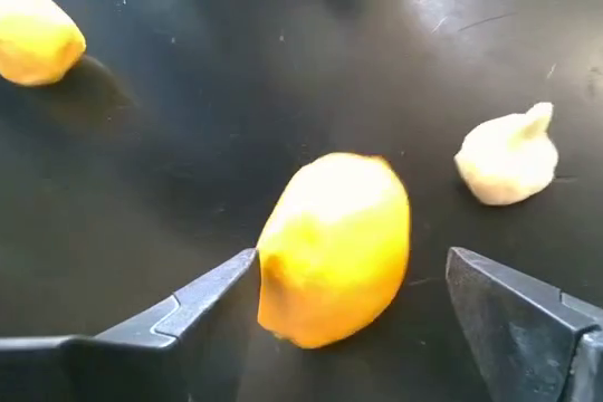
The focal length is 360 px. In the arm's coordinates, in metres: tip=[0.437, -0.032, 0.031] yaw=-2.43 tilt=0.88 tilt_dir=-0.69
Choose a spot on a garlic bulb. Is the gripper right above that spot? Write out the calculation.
Garlic bulb: at (507, 156)
Where the gripper would land: (361, 266)
Gap right in the image: about 0.053 m
Gap up in the image: about 0.041 m
Image right, in the arm's axes = (cos(yaw), sin(yaw)) = (cos(-2.43), sin(-2.43)) = (-0.757, -0.653)
Image up, in the arm's axes = (-sin(yaw), cos(yaw)) = (0.653, -0.757)
Move = gap right * image right + gap up * image up = 0.053 * (-0.757, -0.653) + 0.041 * (0.653, -0.757) = (-0.013, -0.066) m
Target = tip + move = (0.437, -0.032) + (-0.013, -0.066) = (0.424, -0.098) m
Distance to move = sqrt((-0.013)^2 + (-0.066)^2) = 0.067 m
Lined up (within 0.02 m)? 0.067 >= 0.02, so no
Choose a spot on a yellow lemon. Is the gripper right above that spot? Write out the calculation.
Yellow lemon: at (336, 251)
Where the gripper would land: (361, 266)
Gap right in the image: about -0.007 m
Gap up in the image: about 0.003 m
Image right, in the arm's axes = (cos(yaw), sin(yaw)) = (cos(-2.43), sin(-2.43)) = (-0.757, -0.653)
Image up, in the arm's axes = (-sin(yaw), cos(yaw)) = (0.653, -0.757)
Move = gap right * image right + gap up * image up = -0.007 * (-0.757, -0.653) + 0.003 * (0.653, -0.757) = (0.007, 0.002) m
Target = tip + move = (0.437, -0.032) + (0.007, 0.002) = (0.444, -0.030) m
Distance to move = sqrt(0.007^2 + 0.002^2) = 0.007 m
Lined up (within 0.02 m)? 0.007 < 0.02, so yes
